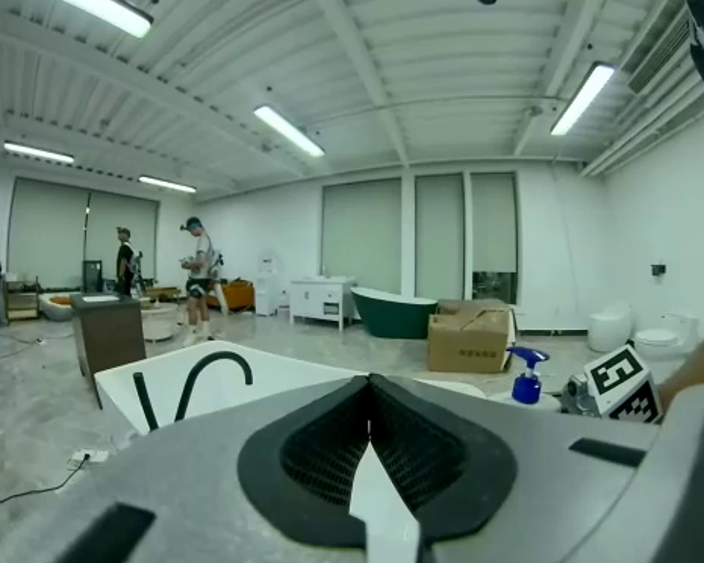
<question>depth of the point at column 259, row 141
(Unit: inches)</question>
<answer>109.7 in</answer>
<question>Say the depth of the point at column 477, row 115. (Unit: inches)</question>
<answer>84.1 in</answer>
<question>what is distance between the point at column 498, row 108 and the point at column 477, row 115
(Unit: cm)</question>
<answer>27.9 cm</answer>
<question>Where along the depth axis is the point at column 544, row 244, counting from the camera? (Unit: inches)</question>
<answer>109.7 in</answer>
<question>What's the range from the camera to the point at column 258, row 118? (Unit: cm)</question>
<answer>234.2 cm</answer>
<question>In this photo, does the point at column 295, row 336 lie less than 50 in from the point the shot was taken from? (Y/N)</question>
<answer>N</answer>
